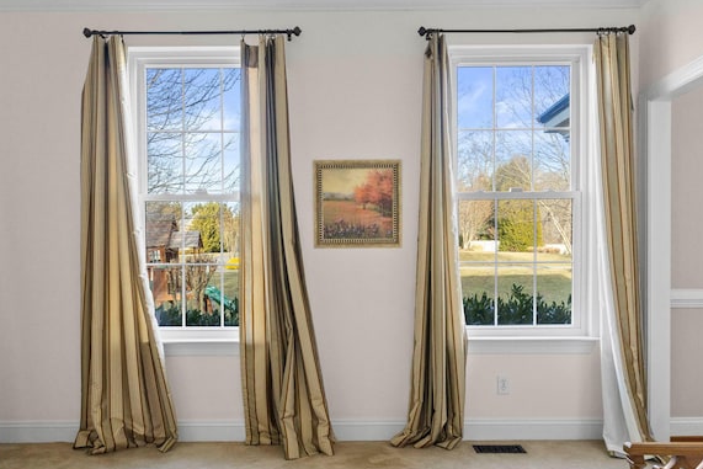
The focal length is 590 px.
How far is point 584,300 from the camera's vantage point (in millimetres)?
3790

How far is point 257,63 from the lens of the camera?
355 centimetres

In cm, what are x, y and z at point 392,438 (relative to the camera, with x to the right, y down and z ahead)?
(25, 125, 358)

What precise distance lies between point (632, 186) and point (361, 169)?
1.62 m

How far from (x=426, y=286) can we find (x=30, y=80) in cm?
274

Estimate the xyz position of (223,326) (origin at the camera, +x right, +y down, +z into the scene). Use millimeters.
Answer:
(-832, 600, 3803)

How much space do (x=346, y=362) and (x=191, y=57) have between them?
7.10ft

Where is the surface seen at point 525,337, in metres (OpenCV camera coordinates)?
(1.09, 0.65, 3.70)

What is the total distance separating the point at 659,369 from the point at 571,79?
1.87 meters

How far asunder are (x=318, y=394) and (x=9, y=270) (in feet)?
6.78

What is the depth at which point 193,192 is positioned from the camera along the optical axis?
3.79m

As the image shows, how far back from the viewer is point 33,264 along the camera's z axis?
3629mm

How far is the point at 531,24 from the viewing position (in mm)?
3656

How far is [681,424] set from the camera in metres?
3.69

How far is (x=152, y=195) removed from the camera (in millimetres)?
3755

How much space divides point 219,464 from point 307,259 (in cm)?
128

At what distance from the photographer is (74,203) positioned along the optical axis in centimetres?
362

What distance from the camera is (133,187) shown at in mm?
3532
